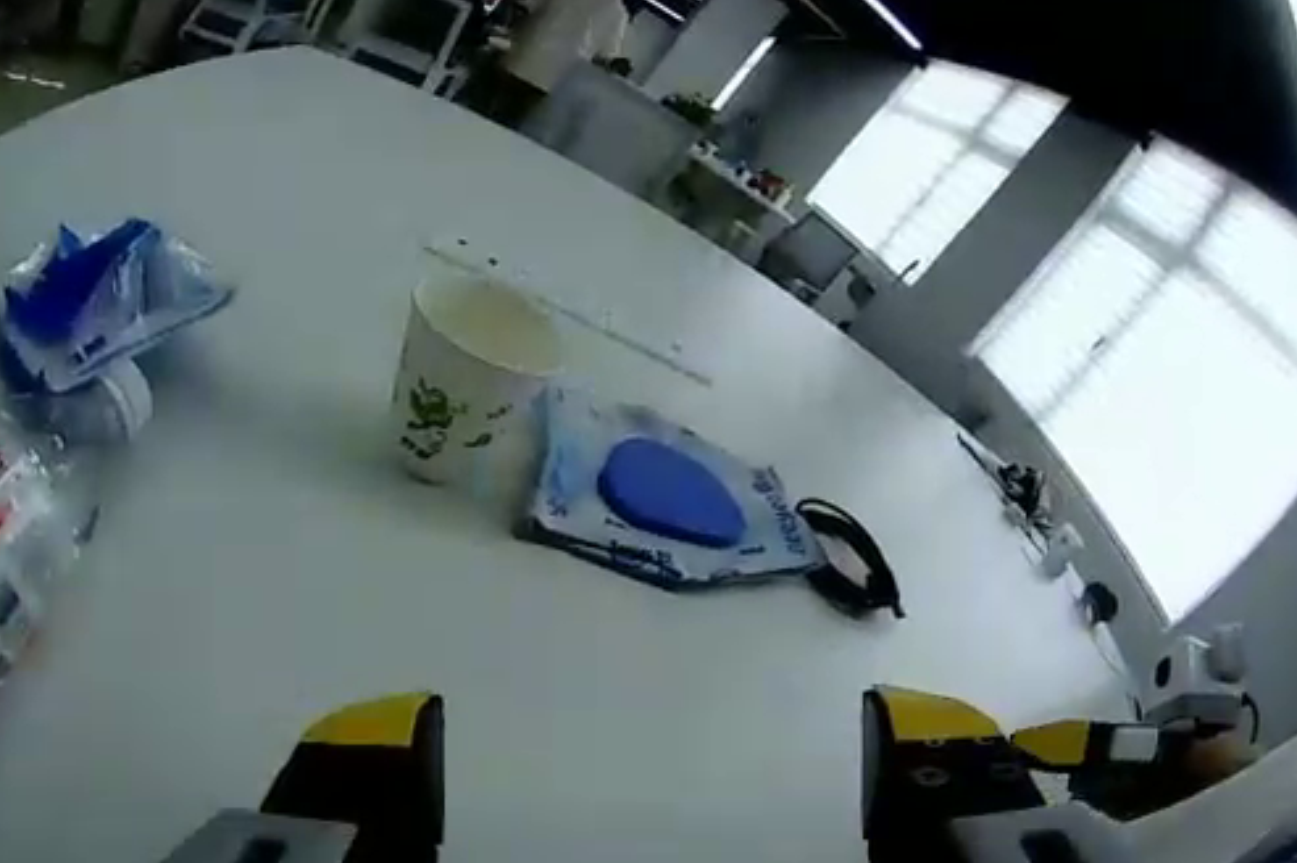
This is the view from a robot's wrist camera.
how long is the paper cup located at (453, 369) actually, not in the image
In centimetres, please. Round it. Return JSON. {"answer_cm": 9}
How far is the paper cup located at (453, 369) from where the picture was taken in centimetres? Round it. Return JSON. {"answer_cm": 20}
